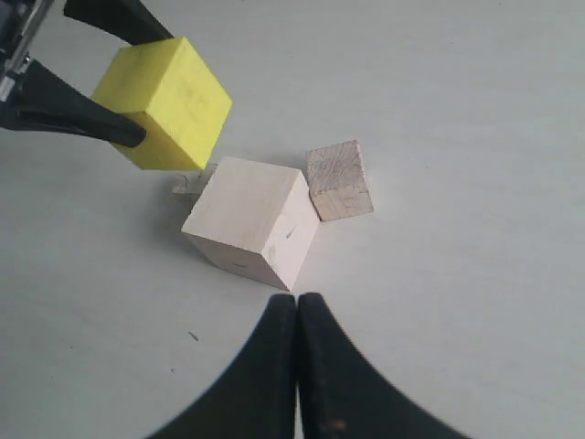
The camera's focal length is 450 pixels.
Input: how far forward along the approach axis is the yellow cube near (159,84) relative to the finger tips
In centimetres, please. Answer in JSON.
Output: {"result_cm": 15.6}
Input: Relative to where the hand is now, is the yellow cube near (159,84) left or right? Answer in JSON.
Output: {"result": "left"}
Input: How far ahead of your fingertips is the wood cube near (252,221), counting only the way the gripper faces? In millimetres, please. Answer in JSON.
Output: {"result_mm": 230}
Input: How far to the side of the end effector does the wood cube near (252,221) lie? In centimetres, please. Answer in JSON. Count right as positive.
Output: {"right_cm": -2.9}
